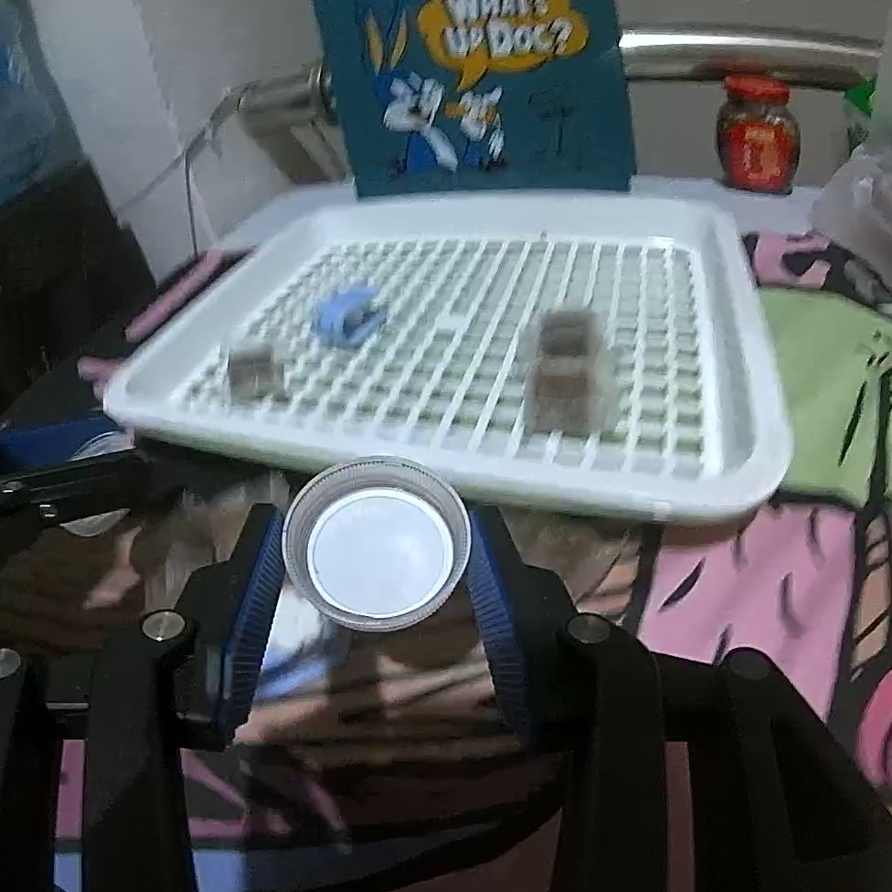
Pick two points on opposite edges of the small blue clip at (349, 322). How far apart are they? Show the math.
Actual span ≈ 3.0 cm
Opposite edges: (337, 294), (360, 345)
Span in the image = √((360 − 337)² + (345 − 294)²) = 56 px
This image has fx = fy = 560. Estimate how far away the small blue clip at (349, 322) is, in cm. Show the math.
Distance = focal length × actual span / span in the image = 560 × 3.0 / 56 = 30.0 cm
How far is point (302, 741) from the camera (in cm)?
14.8
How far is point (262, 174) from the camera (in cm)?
65.6
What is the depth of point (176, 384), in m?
0.313
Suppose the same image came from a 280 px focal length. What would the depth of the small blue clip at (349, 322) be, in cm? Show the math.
Distance = focal length × actual span / span in the image = 280 × 3.0 / 56 = 15.0 cm
